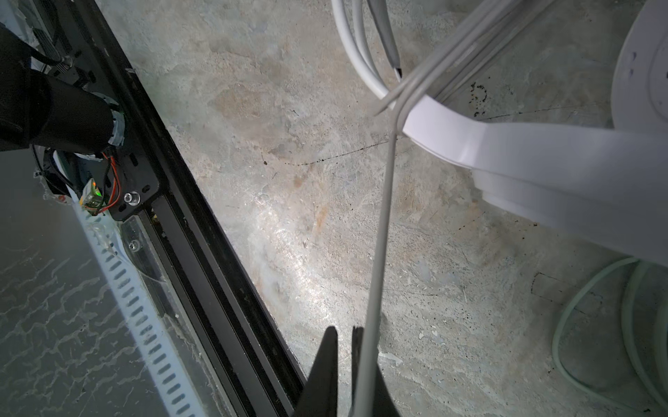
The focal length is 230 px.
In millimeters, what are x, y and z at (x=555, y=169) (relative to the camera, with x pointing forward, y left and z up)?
(82, -74, 12)

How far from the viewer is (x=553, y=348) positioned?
0.203m

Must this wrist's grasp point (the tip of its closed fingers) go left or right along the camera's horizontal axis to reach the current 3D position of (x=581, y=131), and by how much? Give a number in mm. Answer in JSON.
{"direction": "right", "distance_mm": 78}

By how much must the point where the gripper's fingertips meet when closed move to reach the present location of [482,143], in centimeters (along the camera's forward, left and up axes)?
(1.0, -6.3, 7.6)

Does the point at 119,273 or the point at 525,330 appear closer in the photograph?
the point at 525,330

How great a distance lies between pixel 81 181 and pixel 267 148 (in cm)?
24.6

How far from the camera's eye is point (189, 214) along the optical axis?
260 mm

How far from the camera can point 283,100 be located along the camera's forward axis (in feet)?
0.822

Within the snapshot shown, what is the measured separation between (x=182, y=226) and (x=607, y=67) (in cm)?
43.9

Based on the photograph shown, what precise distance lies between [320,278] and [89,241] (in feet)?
0.909

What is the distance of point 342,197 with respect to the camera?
23.7cm

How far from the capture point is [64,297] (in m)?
0.275

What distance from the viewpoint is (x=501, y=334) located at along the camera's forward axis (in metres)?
0.211

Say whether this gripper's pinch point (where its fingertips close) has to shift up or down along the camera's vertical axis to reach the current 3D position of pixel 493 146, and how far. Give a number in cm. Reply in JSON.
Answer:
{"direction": "up", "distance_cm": 7.4}

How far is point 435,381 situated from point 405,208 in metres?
0.153

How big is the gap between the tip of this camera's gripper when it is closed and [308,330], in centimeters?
16.2

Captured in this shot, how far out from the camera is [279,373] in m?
0.241

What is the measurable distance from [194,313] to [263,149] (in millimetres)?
184

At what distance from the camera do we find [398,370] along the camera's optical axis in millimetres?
223

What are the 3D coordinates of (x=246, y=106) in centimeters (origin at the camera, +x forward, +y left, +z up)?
(25.7, 10.6, 10.2)

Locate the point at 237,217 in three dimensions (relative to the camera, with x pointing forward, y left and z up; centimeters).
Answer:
(25.3, 11.5, -1.2)

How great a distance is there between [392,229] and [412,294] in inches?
2.36

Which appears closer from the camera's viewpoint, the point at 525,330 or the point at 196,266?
the point at 525,330

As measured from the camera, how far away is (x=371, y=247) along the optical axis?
0.758 ft
